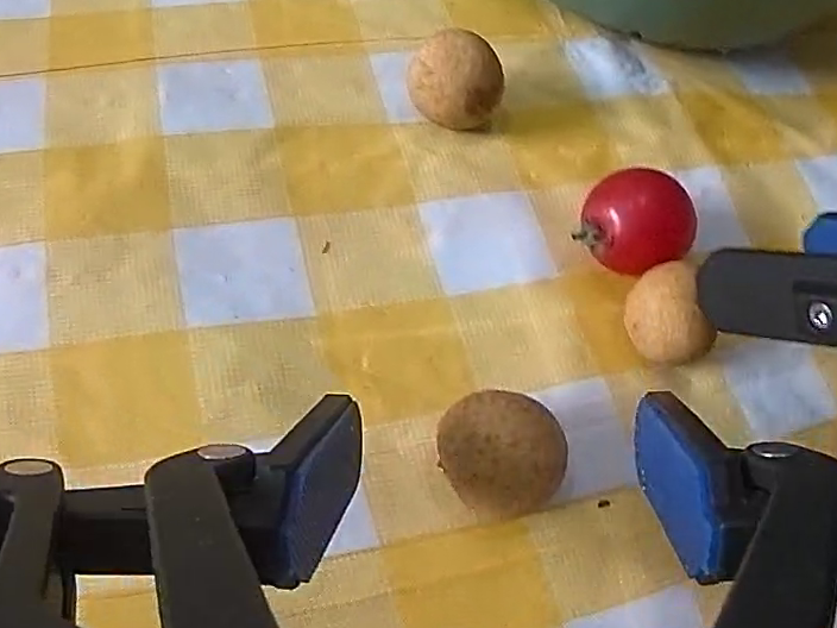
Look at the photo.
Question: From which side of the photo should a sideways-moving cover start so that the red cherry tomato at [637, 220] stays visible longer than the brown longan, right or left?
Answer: left

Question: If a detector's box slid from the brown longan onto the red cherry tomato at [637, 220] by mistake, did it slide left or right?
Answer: right

